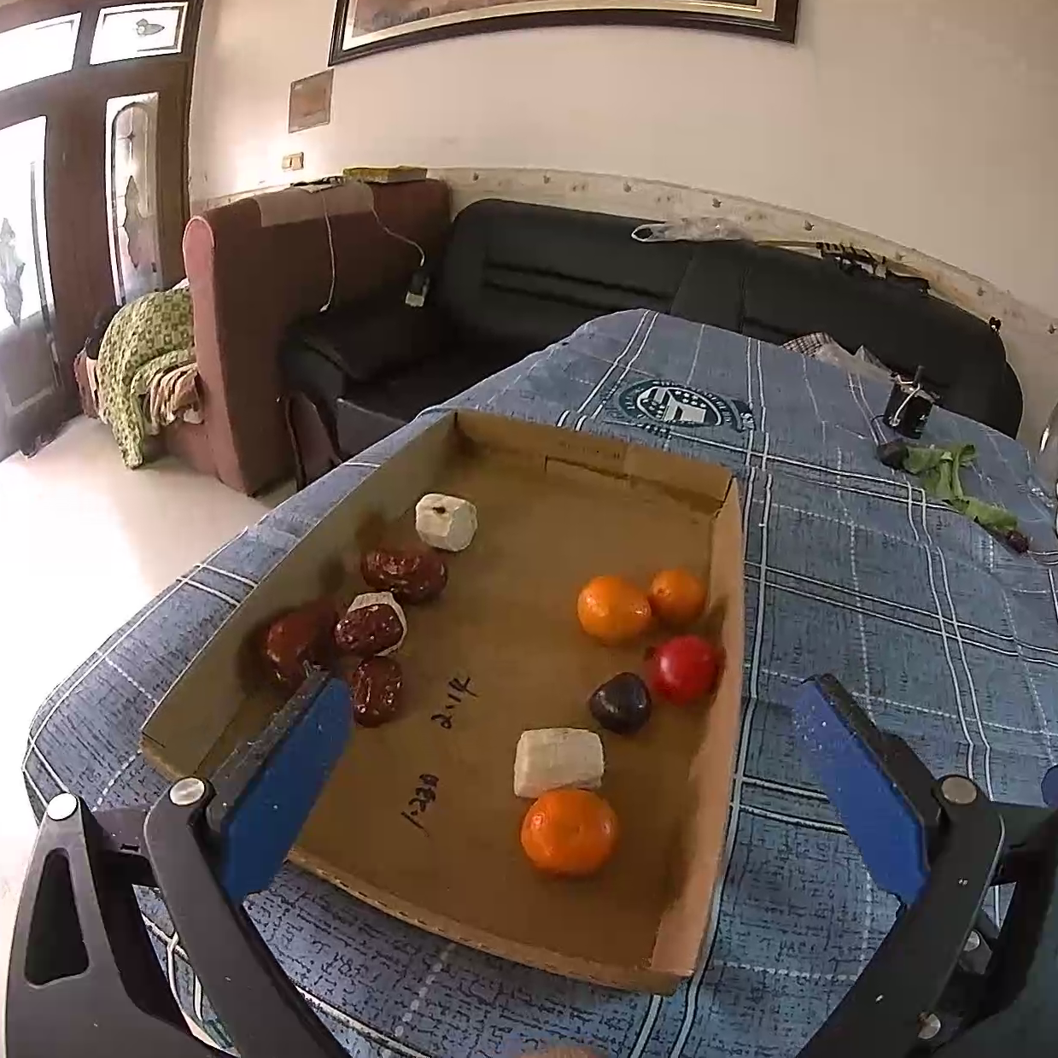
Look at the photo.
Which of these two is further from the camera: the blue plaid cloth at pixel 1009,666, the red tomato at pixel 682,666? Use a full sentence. In this photo, of the blue plaid cloth at pixel 1009,666 and the red tomato at pixel 682,666, the more distant one is the blue plaid cloth.
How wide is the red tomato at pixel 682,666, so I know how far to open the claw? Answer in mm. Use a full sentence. The physical width of the red tomato at pixel 682,666 comes out to 31 millimeters.
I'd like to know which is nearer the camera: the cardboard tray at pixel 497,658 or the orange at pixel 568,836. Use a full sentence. For the cardboard tray at pixel 497,658 versus the orange at pixel 568,836, closer to the camera is the orange.
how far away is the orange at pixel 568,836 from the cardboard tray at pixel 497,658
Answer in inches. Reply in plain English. Straight-line distance, the cardboard tray at pixel 497,658 to the orange at pixel 568,836: 3.9 inches.
